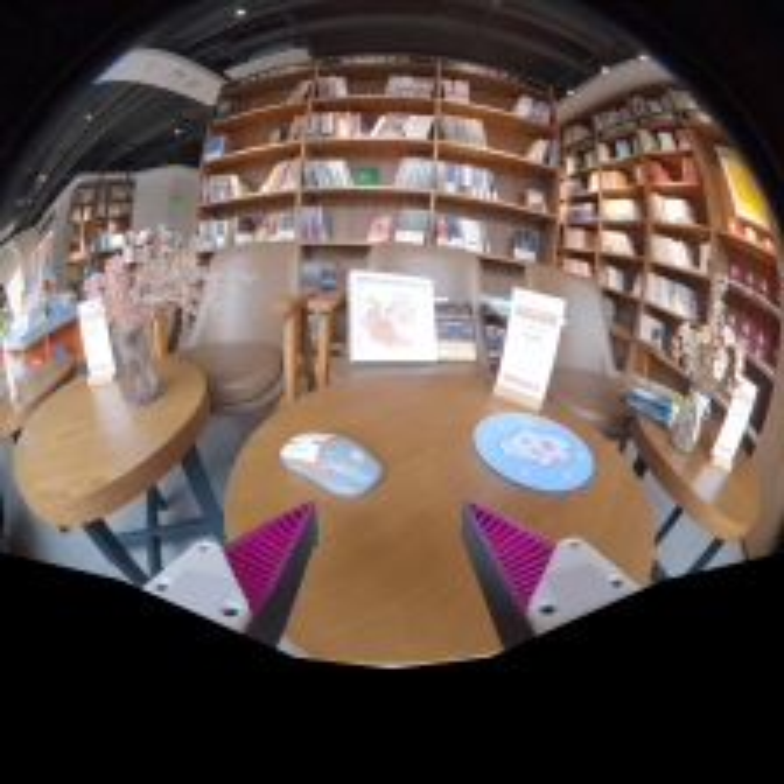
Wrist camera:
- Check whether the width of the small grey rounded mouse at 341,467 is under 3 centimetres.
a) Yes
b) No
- b
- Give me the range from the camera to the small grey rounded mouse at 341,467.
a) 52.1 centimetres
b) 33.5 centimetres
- b
